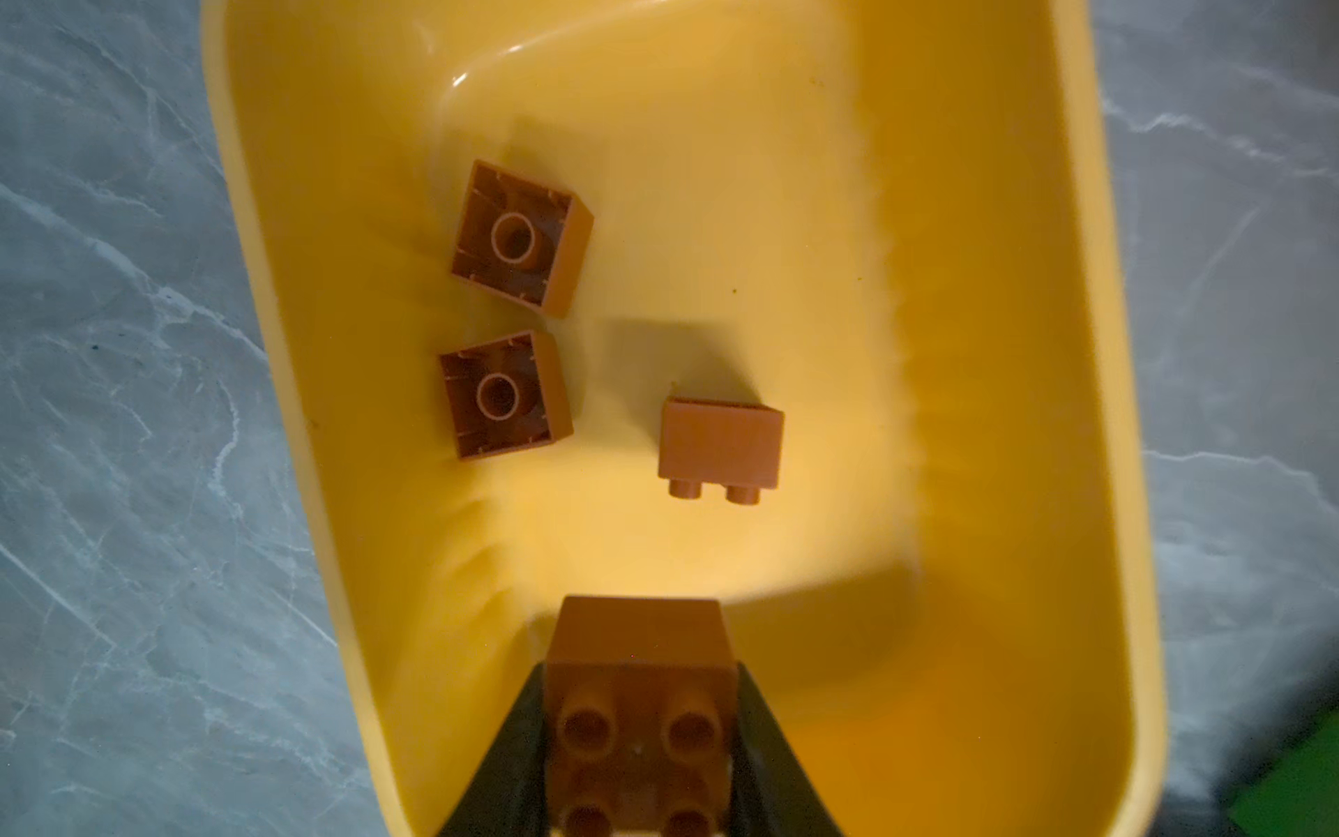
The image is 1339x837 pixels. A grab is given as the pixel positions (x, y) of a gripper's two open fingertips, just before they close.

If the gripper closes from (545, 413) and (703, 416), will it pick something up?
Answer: No

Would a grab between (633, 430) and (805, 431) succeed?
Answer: Yes

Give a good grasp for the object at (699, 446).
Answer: [[713, 520], [720, 360]]

